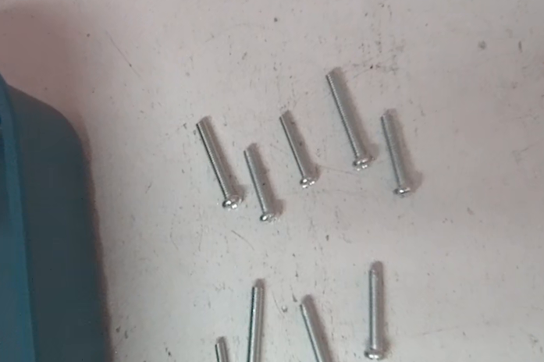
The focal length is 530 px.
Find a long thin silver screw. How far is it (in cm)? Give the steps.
Position in the image: (204, 125)
Edges: (204, 117), (235, 208)
Span in pixels = √((235 − 204)² + (208 − 117)²) = 96 px
Physical span ≈ 4.5 cm
Distance from the camera = focal length × physical span ÷ span in pixels = 530 × 4.5 ÷ 96 = 24.8 cm
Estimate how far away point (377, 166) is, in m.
0.229
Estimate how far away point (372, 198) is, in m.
0.227
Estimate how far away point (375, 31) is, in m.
0.239
